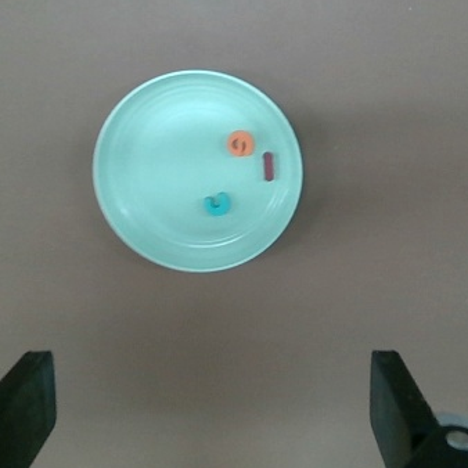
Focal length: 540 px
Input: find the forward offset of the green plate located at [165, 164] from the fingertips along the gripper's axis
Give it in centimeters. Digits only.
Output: 36.4
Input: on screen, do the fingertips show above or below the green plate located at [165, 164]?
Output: below
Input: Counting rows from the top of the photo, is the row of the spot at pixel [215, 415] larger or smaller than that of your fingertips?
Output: larger
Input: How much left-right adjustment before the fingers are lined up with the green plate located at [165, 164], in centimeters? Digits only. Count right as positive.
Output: -7.1
